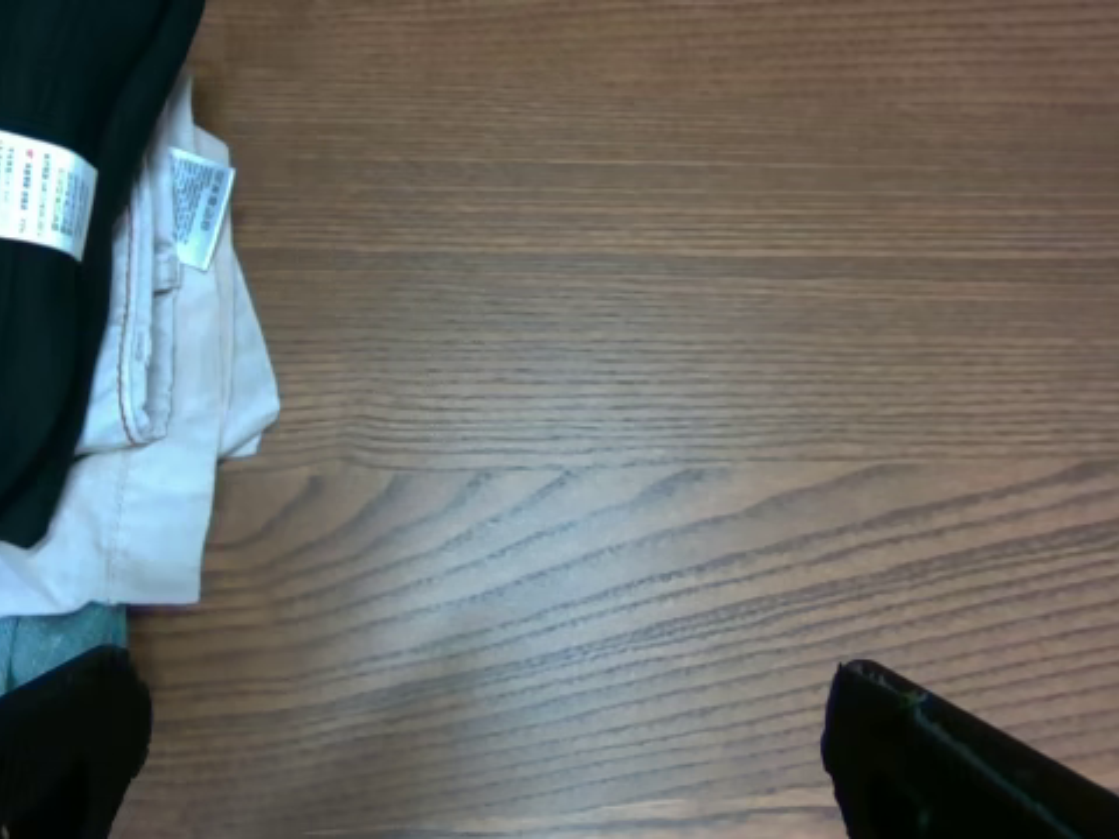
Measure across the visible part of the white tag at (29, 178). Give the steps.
Real size ≈ 2.5 cm
Edges: (17, 239), (38, 141)
Size in the image = √((38 - 17)² + (239 - 141)²) = 100 px
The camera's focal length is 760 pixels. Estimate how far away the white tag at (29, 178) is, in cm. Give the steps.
Distance = focal length · real size / size in the image = 760 · 2.5 / 100 = 19.0 cm
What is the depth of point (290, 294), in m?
0.29
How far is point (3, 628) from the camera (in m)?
0.22
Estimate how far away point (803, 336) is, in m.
0.32
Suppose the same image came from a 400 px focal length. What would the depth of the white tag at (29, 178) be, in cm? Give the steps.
Distance = focal length · real size / size in the image = 400 · 2.5 / 100 = 10.0 cm
